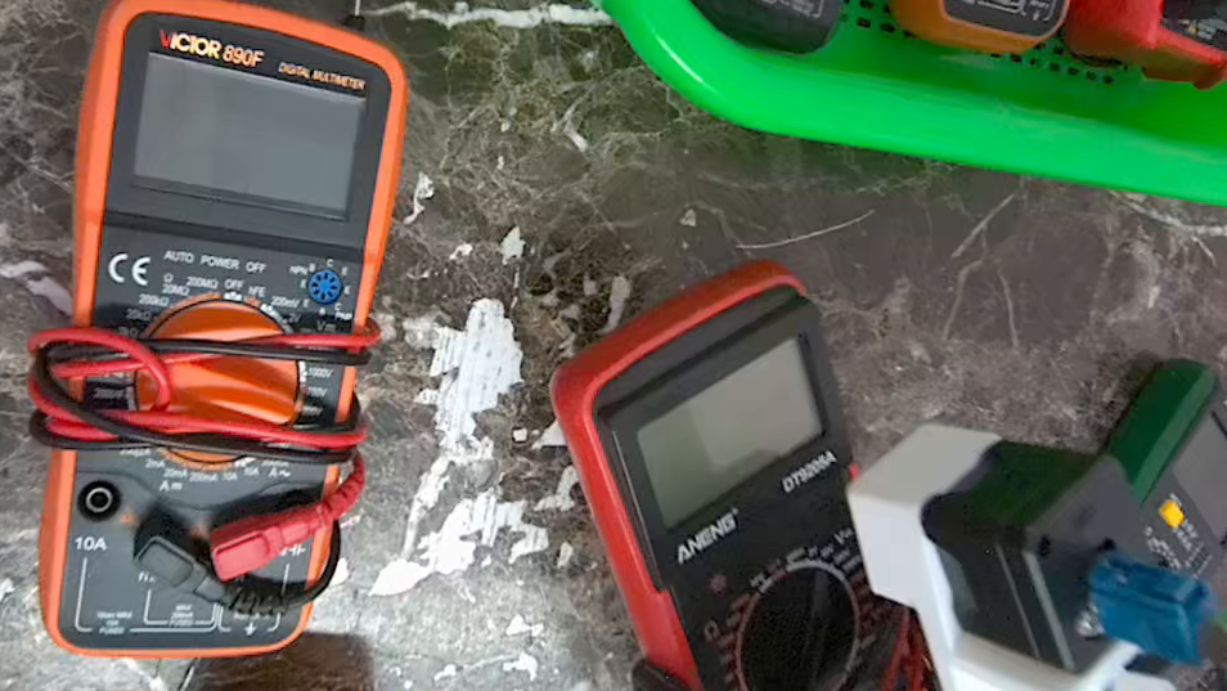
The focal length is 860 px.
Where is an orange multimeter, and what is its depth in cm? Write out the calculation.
Position in the image: (198, 418)
Edge pixels: (168, 656), (245, 4)
Apparent size = sqrt((245 - 168)^2 + (656 - 4)^2) = 657 px
True size: about 16.7 cm
Depth = focal length * true size / apparent size = 860 * 16.7 / 657 = 21.9 cm
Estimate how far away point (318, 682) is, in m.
0.30
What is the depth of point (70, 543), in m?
0.23
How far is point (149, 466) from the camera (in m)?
0.23
